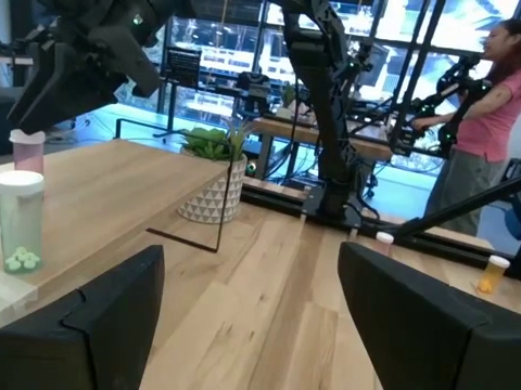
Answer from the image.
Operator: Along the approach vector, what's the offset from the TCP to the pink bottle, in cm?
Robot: 20.1 centimetres
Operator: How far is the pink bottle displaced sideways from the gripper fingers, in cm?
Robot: left: 17.6 centimetres
